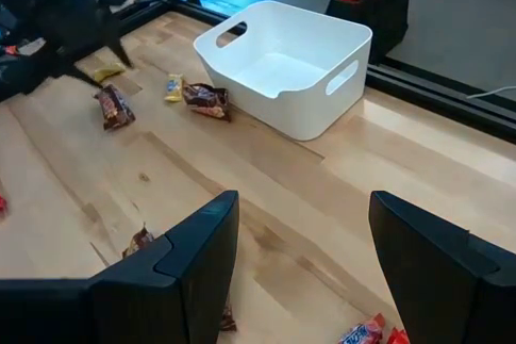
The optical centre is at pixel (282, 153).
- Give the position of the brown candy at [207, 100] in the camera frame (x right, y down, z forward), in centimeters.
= (-9.2, -6.7, 43.5)
